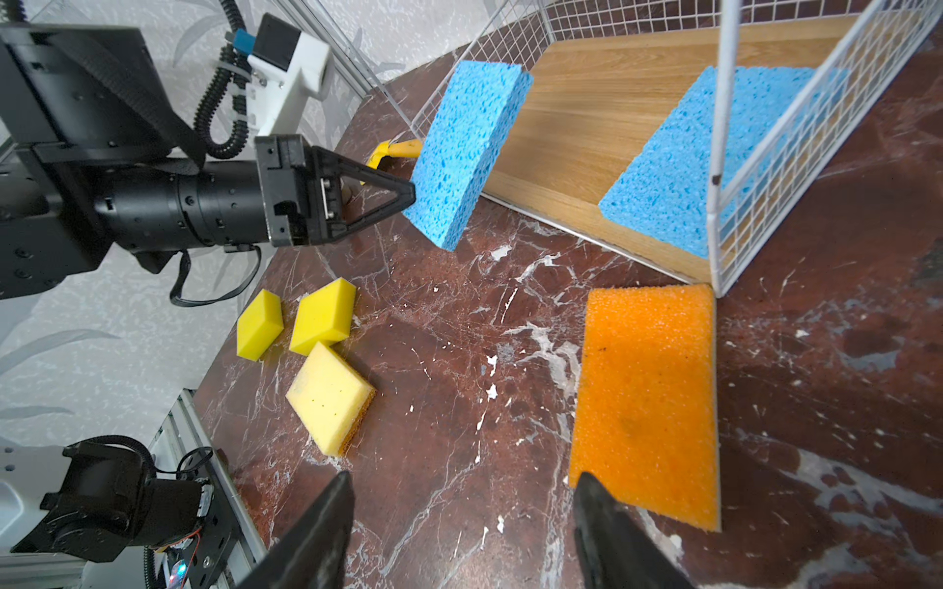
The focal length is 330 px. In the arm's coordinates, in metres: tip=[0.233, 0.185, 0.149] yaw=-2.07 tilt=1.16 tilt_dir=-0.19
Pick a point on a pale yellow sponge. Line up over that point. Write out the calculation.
Pale yellow sponge: at (329, 395)
Going straight down, the gripper lands at: (596, 509)
Gap right in the image ≈ -0.240 m
Gap up in the image ≈ 0.104 m
Image right, in the arm's axes = (cos(yaw), sin(yaw)) = (cos(-2.07), sin(-2.07)) = (-0.479, -0.878)
Image up, in the arm's axes = (-sin(yaw), cos(yaw)) = (0.878, -0.479)
Move = gap right · image right + gap up · image up = -0.240 · (-0.479, -0.878) + 0.104 · (0.878, -0.479) = (0.206, 0.161) m
New position = tip + move = (0.233, 0.185) + (0.206, 0.161) = (0.439, 0.346) m
Length of the move = √(0.206² + 0.161²) = 0.261 m
Already lined up (within 0.02 m)? 0.261 ≥ 0.02, so no
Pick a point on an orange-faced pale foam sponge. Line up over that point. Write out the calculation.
Orange-faced pale foam sponge: at (646, 401)
Going straight down, the gripper lands at: (596, 509)
Gap right in the image ≈ 0.043 m
Gap up in the image ≈ 0.046 m
Image right, in the arm's axes = (cos(yaw), sin(yaw)) = (cos(-2.07), sin(-2.07)) = (-0.479, -0.878)
Image up, in the arm's axes = (-sin(yaw), cos(yaw)) = (0.878, -0.479)
Move = gap right · image right + gap up · image up = 0.043 · (-0.479, -0.878) + 0.046 · (0.878, -0.479) = (0.020, -0.060) m
New position = tip + move = (0.233, 0.185) + (0.020, -0.060) = (0.253, 0.125) m
Length of the move = √(0.020² + (-0.060)²) = 0.063 m
Already lined up (within 0.02 m)? 0.063 ≥ 0.02, so no
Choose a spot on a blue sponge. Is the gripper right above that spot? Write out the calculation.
Blue sponge: at (483, 101)
Going straight down, the gripper lands at: (596, 509)
Gap right in the image ≈ 0.009 m, after correcting for the viewing angle (in raw pixels, the point is left of the landing spot)
Gap up in the image ≈ 0.226 m
Image right, in the arm's axes = (cos(yaw), sin(yaw)) = (cos(-2.07), sin(-2.07)) = (-0.479, -0.878)
Image up, in the arm's axes = (-sin(yaw), cos(yaw)) = (0.878, -0.479)
Move = gap right · image right + gap up · image up = 0.009 · (-0.479, -0.878) + 0.226 · (0.878, -0.479) = (0.194, -0.116) m
New position = tip + move = (0.233, 0.185) + (0.194, -0.116) = (0.427, 0.069) m
Length of the move = √(0.194² + (-0.116)²) = 0.226 m
Lined up (within 0.02 m)? 0.226 ≥ 0.02, so no
